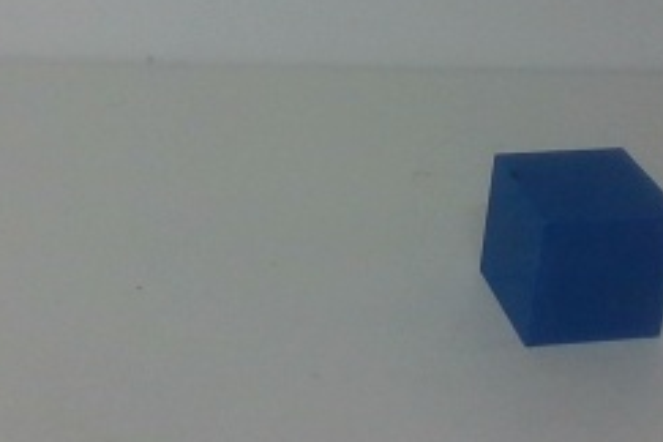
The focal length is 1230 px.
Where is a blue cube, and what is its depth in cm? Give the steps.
Position in the image: (582, 244)
Opposite edges: (578, 152), (587, 343)
Apparent span = √((587 − 578)² + (343 − 152)²) = 191 px
Physical span ≈ 7.0 cm
Distance from the camera = focal length × physical span ÷ apparent span = 1230 × 7.0 ÷ 191 = 45.1 cm
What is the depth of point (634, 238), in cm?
42.5
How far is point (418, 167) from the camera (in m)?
0.573
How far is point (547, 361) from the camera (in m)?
0.439
